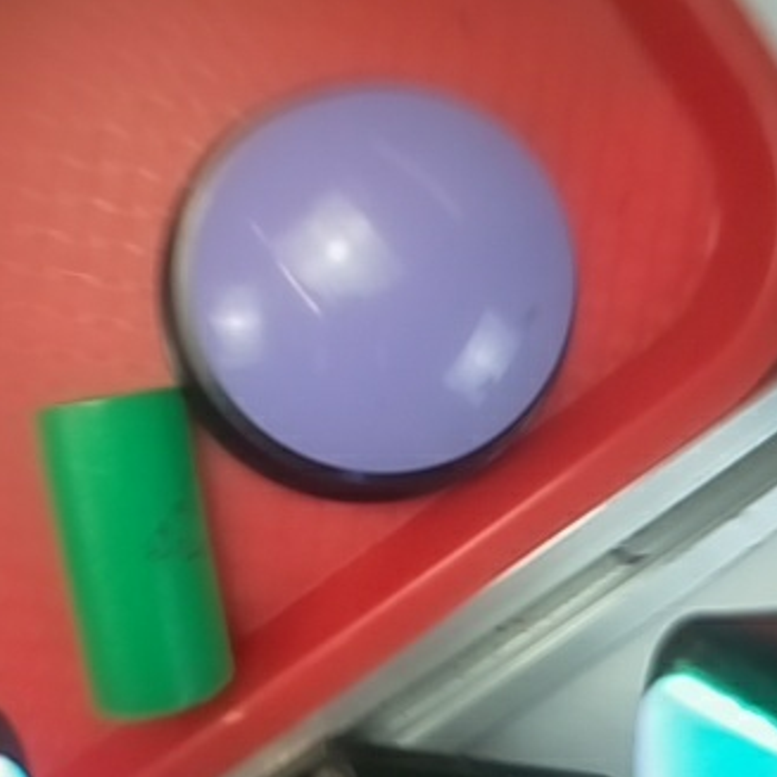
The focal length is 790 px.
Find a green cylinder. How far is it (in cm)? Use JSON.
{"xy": [122, 476], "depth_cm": 15.1}
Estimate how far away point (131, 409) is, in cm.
15.2
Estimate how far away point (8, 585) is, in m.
0.176
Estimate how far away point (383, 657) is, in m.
0.166
